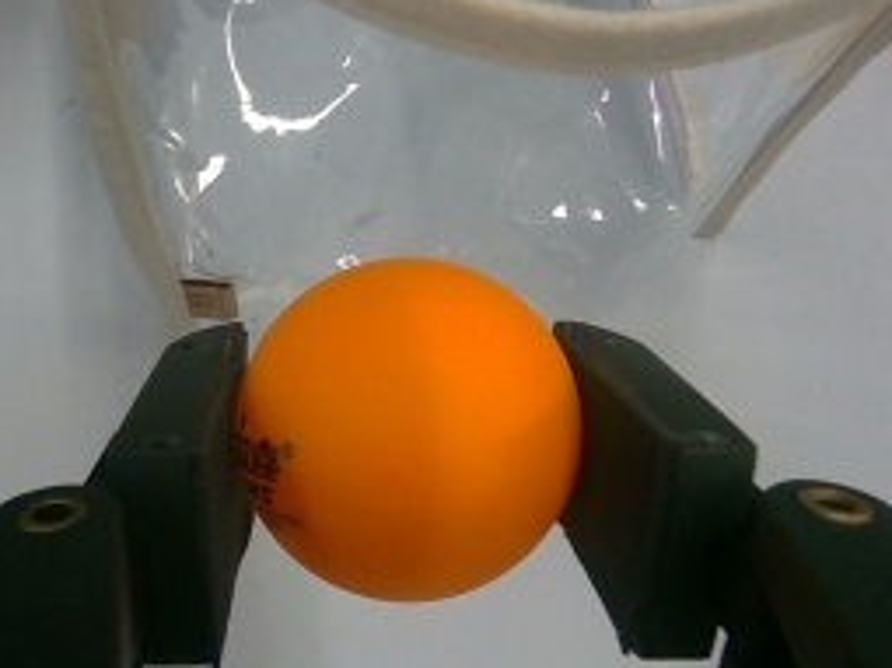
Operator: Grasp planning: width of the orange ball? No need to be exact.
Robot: Somewhere near 4 cm.
